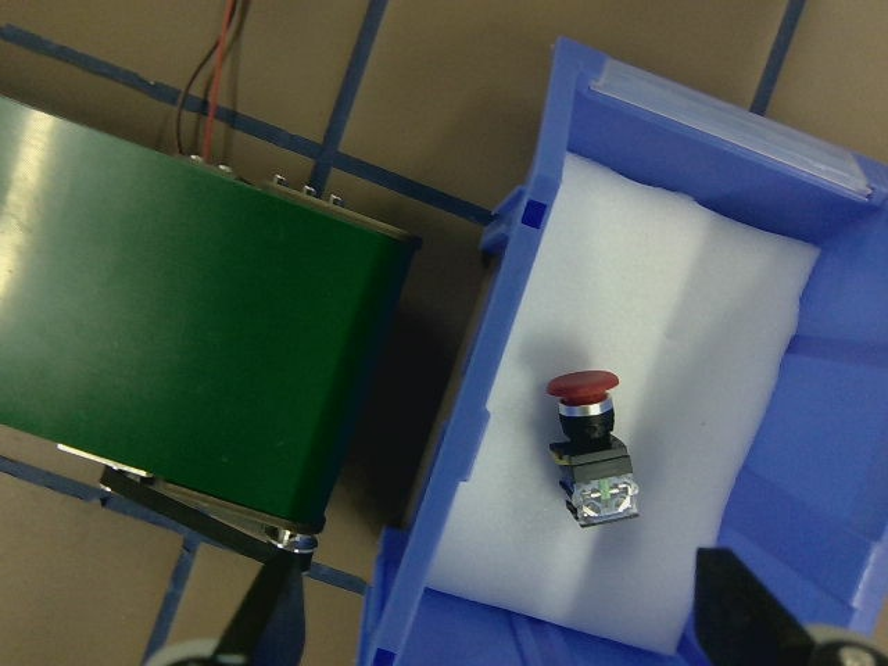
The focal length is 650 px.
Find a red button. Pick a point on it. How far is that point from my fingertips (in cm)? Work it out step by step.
Where the fingertips would meet: pixel (494, 565), depth ≈ 16.0 cm
Red button: pixel (587, 387), depth ≈ 33.5 cm
Ahead = object depth - fingertip depth = 33.5 - 16.0 = 17.5 cm
Right of the fingertips ≈ 6.1 cm
Down from the fingertips ≈ -2.9 cm
Total distance = √(ahead² + right² + down²) = √(17.5² + 6.1² + (-2.9)²) = 18.8 cm
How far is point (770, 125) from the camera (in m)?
0.344
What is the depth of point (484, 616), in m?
0.366
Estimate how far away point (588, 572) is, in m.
0.379
